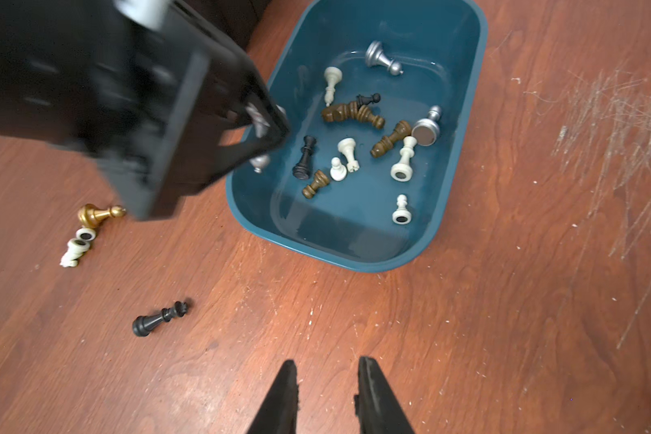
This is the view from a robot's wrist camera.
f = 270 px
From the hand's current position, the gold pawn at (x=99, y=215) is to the left.
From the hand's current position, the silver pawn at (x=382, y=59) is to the right.
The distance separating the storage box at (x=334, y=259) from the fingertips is 8.8 cm.
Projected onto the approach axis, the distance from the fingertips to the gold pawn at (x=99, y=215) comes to 20.1 cm.
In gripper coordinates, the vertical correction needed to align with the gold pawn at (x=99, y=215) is 3.7 cm down.
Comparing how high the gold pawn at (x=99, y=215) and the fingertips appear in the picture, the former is higher.
